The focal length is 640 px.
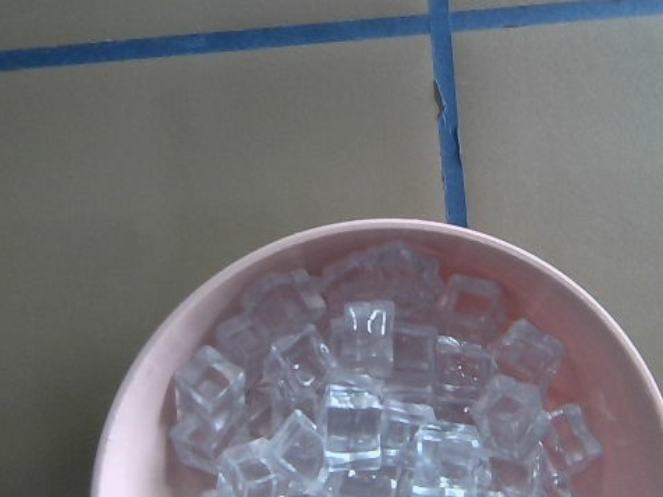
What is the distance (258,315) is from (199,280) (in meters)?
0.071

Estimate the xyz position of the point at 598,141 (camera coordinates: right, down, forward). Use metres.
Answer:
(0.133, -0.053, 0.315)

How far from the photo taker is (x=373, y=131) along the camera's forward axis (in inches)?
12.49

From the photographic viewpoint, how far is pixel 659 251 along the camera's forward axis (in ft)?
1.036

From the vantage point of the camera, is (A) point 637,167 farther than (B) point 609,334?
Yes

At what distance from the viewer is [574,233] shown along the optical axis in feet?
1.038

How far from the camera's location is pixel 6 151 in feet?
1.058

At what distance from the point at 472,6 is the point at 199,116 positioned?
5.77 inches

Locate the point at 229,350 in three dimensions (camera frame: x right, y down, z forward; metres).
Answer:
(-0.041, 0.041, 0.265)

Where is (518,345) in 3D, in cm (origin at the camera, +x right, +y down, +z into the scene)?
(7.9, 4.1, 27.0)

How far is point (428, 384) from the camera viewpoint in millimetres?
268

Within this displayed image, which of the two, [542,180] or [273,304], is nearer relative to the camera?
[273,304]

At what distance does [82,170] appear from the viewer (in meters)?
0.322

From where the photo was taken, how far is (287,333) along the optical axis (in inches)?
10.34

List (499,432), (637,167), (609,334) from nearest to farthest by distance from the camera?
(609,334), (499,432), (637,167)

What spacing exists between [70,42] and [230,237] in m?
0.125

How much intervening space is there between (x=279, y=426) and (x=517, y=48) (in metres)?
0.212

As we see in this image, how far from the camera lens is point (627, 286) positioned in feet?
1.039

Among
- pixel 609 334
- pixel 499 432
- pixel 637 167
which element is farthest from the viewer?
pixel 637 167

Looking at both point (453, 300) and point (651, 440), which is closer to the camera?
point (651, 440)

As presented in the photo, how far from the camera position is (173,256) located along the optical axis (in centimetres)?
32.2

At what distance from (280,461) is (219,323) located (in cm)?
6.0

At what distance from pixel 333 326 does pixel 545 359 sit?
3.51 inches
